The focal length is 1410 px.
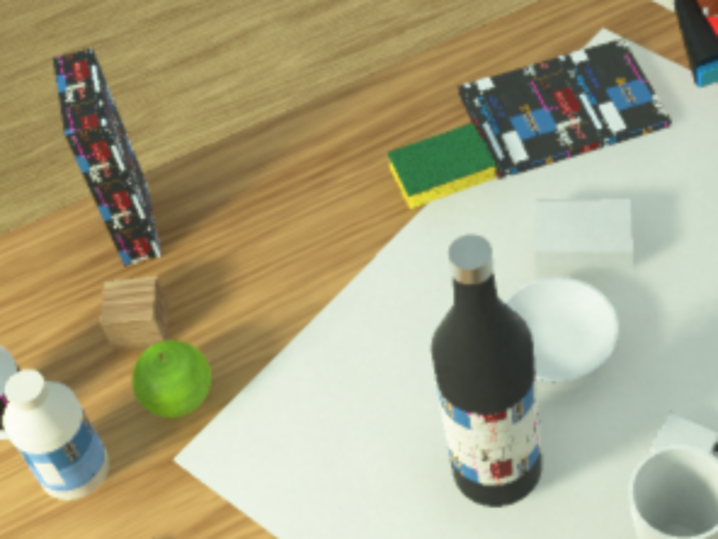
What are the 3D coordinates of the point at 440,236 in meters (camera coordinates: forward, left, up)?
(1.343, -0.078, 0.031)

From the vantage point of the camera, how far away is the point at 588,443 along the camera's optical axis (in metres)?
1.190

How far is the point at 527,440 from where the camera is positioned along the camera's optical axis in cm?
110.3

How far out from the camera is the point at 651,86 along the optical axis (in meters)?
1.407

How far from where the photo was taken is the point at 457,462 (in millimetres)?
1136

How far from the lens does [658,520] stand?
1120 mm

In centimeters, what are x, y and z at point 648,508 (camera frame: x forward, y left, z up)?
(109.8, -22.8, -18.8)

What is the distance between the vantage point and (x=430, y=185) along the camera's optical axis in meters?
1.350

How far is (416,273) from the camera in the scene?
52.05 inches

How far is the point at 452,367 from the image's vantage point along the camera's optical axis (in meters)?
1.021

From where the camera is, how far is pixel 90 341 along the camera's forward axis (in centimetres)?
133.0
